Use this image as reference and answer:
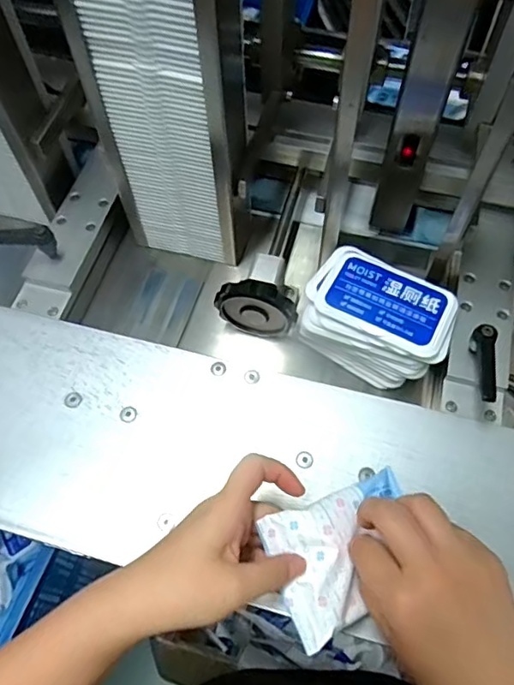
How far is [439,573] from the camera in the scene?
299 mm

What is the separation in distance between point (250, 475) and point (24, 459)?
204mm

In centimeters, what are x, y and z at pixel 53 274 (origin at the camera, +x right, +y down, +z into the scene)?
(-19.5, -6.5, 52.6)

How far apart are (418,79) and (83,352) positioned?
1.175 feet

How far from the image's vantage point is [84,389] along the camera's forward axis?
468mm

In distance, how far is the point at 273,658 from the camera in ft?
2.939

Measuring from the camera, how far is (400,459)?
16.93 inches

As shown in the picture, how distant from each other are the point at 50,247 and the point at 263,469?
307 mm

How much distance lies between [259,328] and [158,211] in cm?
15.3

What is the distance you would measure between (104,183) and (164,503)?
1.080ft

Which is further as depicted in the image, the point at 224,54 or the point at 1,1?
the point at 1,1

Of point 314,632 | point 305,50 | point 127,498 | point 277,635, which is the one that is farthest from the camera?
point 277,635

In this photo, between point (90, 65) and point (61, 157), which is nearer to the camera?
point (90, 65)

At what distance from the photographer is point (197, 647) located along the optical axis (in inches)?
34.93

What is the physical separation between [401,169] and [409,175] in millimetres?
13

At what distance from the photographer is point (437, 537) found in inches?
12.23

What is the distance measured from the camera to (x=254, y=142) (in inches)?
20.41

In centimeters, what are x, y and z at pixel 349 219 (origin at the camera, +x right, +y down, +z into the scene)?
(10.4, -13.8, 61.5)

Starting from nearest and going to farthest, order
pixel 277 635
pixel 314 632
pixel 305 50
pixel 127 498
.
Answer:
pixel 314 632 < pixel 127 498 < pixel 305 50 < pixel 277 635

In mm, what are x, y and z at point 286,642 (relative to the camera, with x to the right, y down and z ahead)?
(54, 547, 1002)

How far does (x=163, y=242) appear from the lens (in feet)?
1.891

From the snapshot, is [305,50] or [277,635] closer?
[305,50]

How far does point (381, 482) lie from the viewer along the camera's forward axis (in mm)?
406
